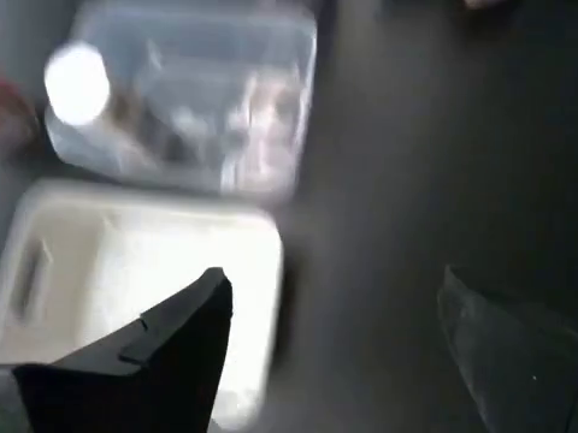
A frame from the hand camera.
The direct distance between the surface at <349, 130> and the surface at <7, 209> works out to 33.5 centimetres.
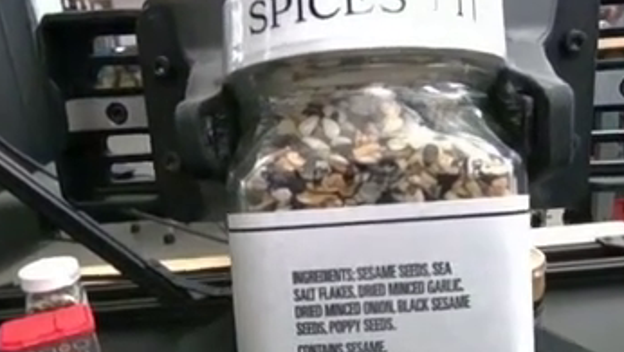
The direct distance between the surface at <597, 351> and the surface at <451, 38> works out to 47.3 centimetres.
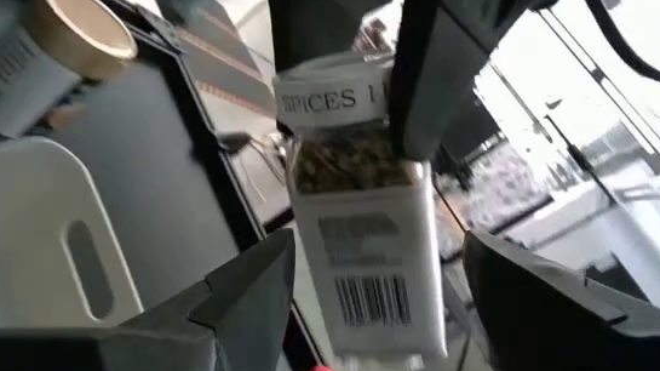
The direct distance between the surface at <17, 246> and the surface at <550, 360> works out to 26.6 centimetres.
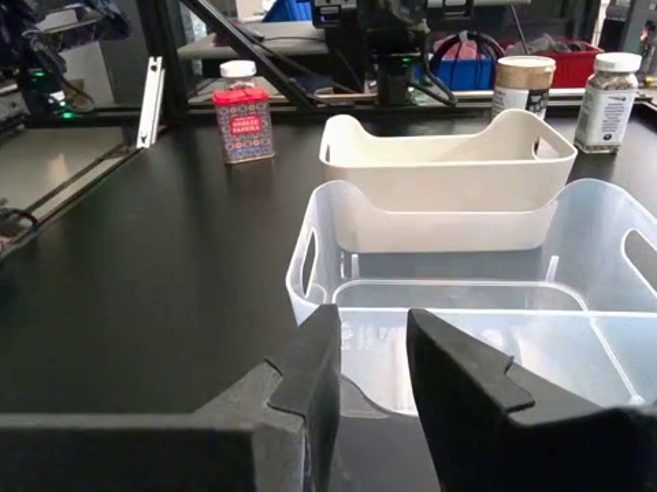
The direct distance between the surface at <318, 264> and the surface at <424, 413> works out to 19.1 centimetres.
